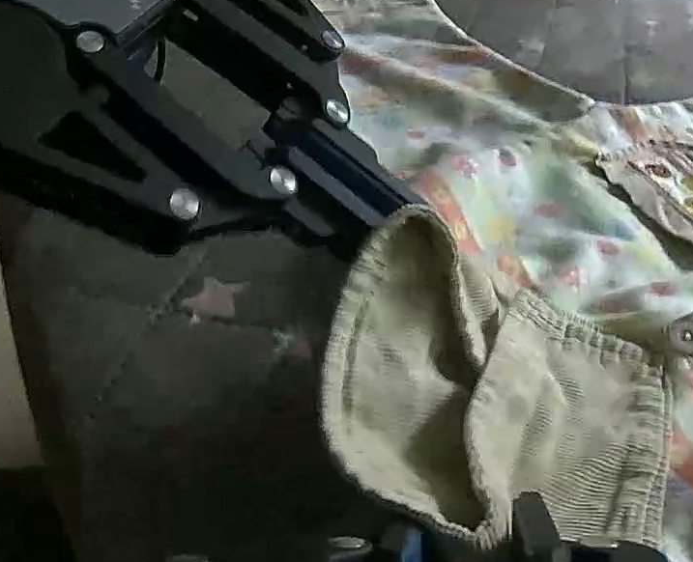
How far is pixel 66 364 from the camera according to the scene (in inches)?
10.11

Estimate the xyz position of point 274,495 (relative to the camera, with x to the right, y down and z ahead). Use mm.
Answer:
(-23, 63, 207)

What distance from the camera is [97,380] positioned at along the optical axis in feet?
0.816

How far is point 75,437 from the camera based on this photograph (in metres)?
0.229

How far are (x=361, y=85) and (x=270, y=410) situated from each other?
0.234 meters

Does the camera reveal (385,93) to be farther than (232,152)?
Yes

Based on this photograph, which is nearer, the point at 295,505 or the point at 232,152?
the point at 232,152

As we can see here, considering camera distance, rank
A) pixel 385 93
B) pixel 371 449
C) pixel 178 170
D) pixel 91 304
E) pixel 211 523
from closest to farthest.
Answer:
pixel 371 449
pixel 178 170
pixel 211 523
pixel 91 304
pixel 385 93

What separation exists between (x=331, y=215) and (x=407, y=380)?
59 mm

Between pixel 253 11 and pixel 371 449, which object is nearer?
pixel 371 449

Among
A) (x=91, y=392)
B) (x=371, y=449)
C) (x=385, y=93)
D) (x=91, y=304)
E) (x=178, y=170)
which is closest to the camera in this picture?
(x=371, y=449)

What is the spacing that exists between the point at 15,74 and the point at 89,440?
12.4 centimetres

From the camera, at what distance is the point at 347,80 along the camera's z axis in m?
0.411

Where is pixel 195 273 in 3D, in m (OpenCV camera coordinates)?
(-0.062, -0.003, 0.290)

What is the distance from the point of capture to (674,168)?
0.327 metres

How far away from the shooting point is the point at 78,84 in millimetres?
177

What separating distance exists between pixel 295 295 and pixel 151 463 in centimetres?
8.8

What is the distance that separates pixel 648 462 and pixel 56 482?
7.15 inches

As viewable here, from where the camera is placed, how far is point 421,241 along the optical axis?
0.172 meters

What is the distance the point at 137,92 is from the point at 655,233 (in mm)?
220

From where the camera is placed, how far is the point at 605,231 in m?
0.287

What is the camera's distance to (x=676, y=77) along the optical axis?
42.1 cm

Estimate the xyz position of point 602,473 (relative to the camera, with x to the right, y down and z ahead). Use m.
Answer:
(0.062, 0.047, 0.163)
